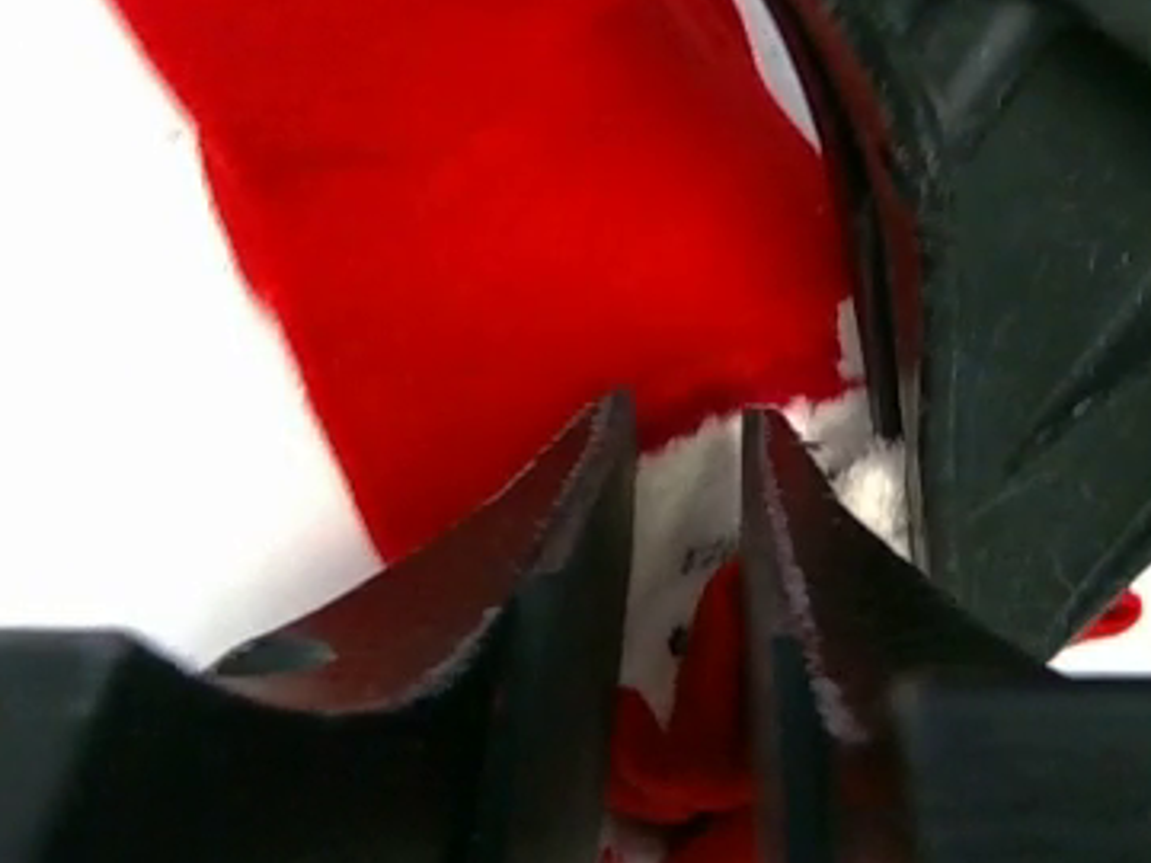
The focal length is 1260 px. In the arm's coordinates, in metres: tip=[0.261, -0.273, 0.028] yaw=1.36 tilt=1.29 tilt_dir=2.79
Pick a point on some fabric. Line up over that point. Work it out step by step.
Fabric: at (516, 186)
Spot straight below the gripper: (619, 465)
Gap right in the image ≈ -0.020 m
Gap up in the image ≈ 0.032 m
Image right, in the arm's axes = (cos(yaw), sin(yaw)) = (cos(1.36), sin(1.36)) = (0.209, 0.978)
Image up, in the arm's axes = (-sin(yaw), cos(yaw)) = (-0.978, 0.209)
Move = gap right * image right + gap up * image up = -0.020 * (0.209, 0.978) + 0.032 * (-0.978, 0.209) = (-0.035, -0.013) m
Target = tip + move = (0.261, -0.273) + (-0.035, -0.013) = (0.226, -0.286) m
Length of the move = sqrt((-0.035)^2 + (-0.013)^2) = 0.037 m
Already lined up (within 0.02 m)? 0.037 >= 0.02, so no
